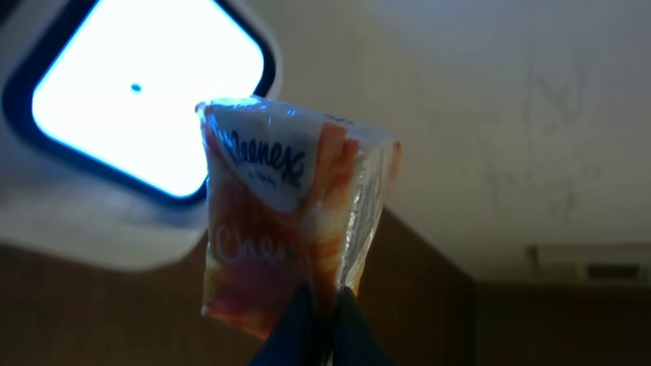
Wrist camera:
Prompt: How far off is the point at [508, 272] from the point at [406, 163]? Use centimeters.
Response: roughly 40.8 cm

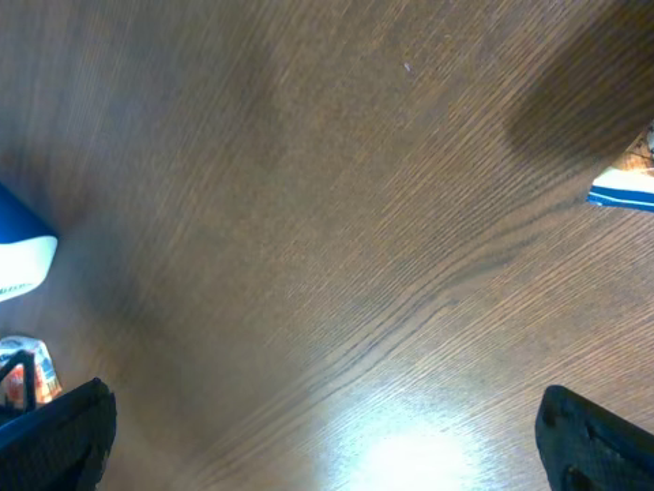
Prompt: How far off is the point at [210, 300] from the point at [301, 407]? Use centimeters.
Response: roughly 11.9 cm

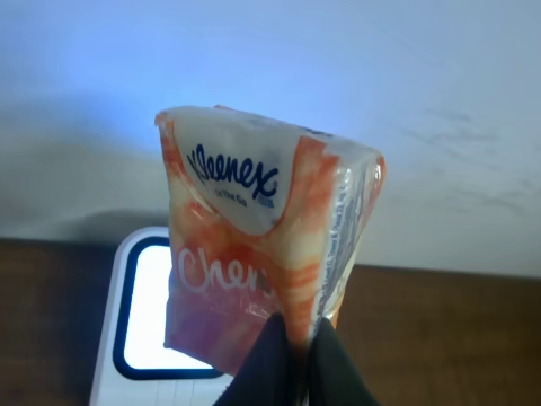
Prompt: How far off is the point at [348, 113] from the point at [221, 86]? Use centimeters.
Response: roughly 8.3 cm

